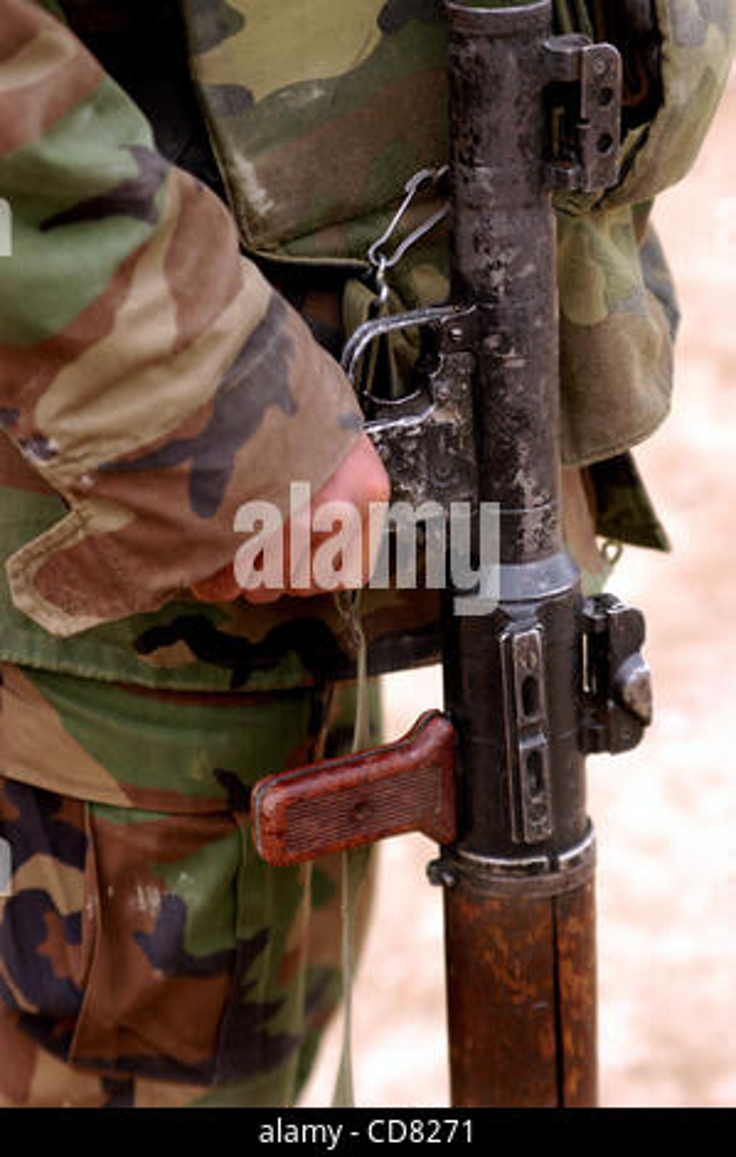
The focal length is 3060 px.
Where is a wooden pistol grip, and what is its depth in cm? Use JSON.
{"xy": [360, 796], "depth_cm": 128.7}
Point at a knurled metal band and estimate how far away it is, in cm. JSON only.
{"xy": [518, 872], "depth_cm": 130.8}
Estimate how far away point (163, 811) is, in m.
1.347
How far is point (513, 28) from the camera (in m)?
1.204
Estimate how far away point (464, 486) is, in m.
1.267
